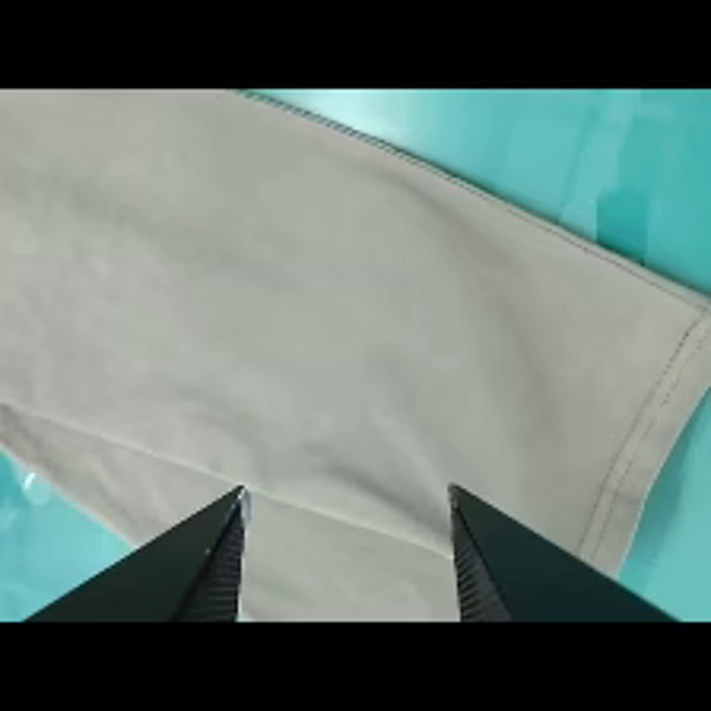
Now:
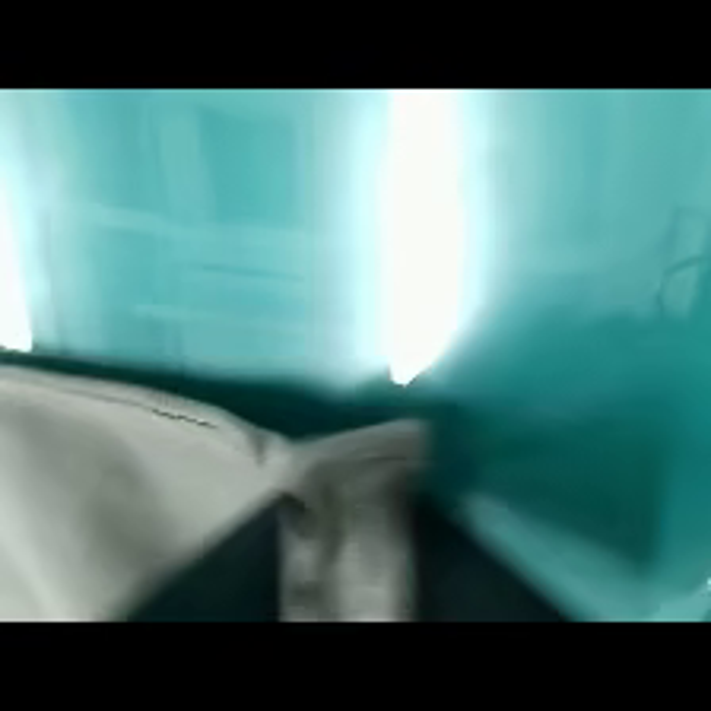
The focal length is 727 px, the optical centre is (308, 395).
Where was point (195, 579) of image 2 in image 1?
on the gripper
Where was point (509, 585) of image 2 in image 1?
on the gripper
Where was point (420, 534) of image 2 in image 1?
on the gripper
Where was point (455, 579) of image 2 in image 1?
on the gripper
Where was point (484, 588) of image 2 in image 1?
on the gripper
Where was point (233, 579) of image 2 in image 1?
on the gripper
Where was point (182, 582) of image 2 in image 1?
on the gripper
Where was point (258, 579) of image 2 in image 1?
on the gripper
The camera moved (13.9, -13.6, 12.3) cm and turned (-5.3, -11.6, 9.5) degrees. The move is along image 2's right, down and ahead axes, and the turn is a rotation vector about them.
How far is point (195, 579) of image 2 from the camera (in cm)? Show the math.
Same point in image 1: it moves with the camera, so can't triangulate
Estimated depth ≈ 11.8 cm
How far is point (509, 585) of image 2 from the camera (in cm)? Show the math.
Same point in image 1: it moves with the camera, so can't triangulate
Estimated depth ≈ 11.4 cm
